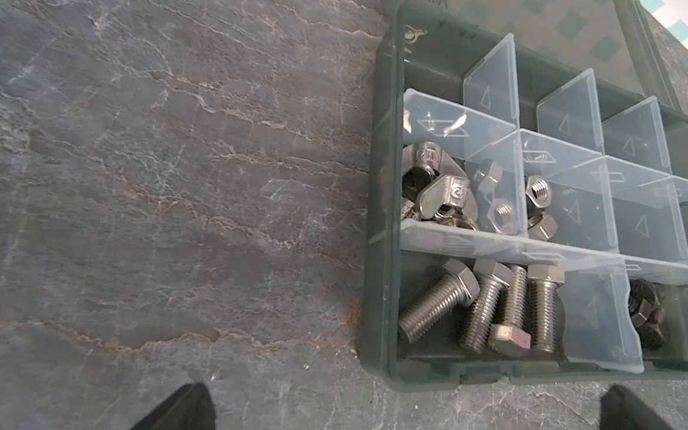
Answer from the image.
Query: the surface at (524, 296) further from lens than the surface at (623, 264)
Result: Yes
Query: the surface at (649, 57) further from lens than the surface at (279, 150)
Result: Yes
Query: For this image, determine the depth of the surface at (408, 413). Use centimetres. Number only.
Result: 21.7
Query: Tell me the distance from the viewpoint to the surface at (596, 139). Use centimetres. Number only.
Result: 23.9
